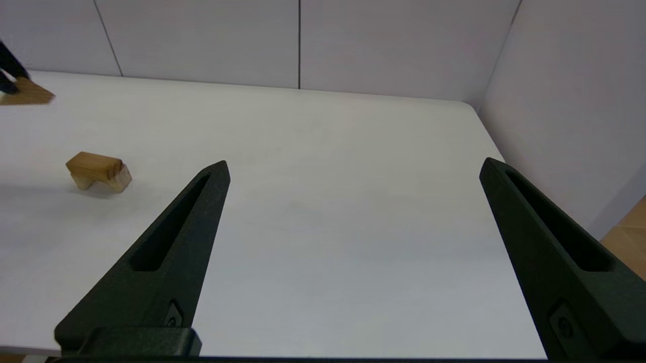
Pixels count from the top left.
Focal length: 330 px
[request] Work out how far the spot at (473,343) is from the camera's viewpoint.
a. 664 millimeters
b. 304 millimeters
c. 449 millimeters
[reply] b. 304 millimeters
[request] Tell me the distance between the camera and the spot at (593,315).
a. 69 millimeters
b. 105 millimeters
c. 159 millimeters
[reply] a. 69 millimeters
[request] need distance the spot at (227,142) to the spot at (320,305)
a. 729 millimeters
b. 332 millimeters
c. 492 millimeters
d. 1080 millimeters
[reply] b. 332 millimeters
